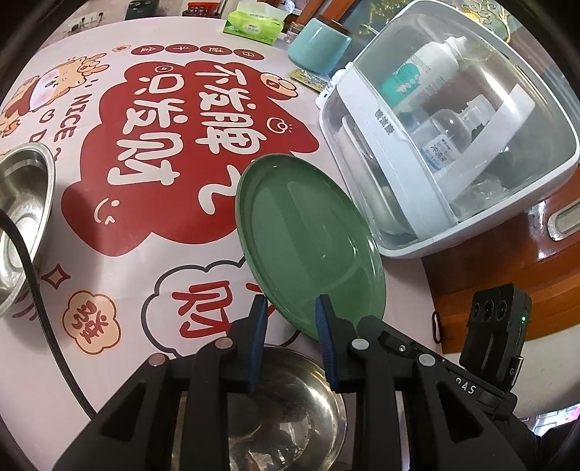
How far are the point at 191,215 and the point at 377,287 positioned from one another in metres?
0.192

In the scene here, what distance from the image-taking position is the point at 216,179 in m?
0.200

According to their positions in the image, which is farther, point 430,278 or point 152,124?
point 430,278

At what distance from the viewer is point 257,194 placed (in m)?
0.152

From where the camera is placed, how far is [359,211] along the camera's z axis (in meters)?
0.232

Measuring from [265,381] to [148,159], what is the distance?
213 millimetres

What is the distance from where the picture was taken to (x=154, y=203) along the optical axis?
166 mm

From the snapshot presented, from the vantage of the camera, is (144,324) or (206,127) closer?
(144,324)

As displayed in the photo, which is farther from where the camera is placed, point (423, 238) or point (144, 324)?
point (423, 238)

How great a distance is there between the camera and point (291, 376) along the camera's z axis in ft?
0.379

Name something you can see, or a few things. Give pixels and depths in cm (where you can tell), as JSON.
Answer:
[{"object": "white lidded container", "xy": [452, 144], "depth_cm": 15.2}, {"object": "green plate", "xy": [308, 246]}, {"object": "table", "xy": [144, 261], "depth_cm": 14.9}, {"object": "steel bowl", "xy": [290, 416], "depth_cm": 11.3}]

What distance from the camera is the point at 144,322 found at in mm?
134

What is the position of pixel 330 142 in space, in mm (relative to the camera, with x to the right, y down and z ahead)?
(58, -144, 284)

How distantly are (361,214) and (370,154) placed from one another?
7.2 centimetres

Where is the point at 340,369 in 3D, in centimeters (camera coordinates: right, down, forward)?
(1.9, 4.4, 6.9)

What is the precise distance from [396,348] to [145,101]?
362mm

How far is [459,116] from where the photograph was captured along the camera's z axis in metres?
0.144

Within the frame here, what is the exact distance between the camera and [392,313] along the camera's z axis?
0.795 feet
